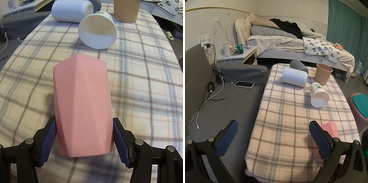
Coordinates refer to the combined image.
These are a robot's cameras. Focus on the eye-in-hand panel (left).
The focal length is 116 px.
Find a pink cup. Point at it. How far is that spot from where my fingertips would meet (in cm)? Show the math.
Where the fingertips would meet: at (85, 121), depth ≈ 12.9 cm
Pink cup: at (83, 106), depth ≈ 9.8 cm
Ahead = object depth - fingertip depth = 9.8 - 12.9 = -3.1 cm
Right of the fingertips ≈ -0.2 cm
Down from the fingertips ≈ -2.2 cm
Distance = sqrt(ahead^2 + right^2 + down^2) = sqrt((-3.1)^2 + (-0.2)^2 + (-2.2)^2) = 3.8 cm
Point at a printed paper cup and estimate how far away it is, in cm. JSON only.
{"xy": [97, 31], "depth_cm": 19.1}
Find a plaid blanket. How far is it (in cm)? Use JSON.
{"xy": [141, 83], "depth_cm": 17.2}
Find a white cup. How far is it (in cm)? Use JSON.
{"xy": [71, 11], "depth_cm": 24.7}
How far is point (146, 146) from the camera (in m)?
0.066
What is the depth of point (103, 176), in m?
0.106
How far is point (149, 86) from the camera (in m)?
0.168
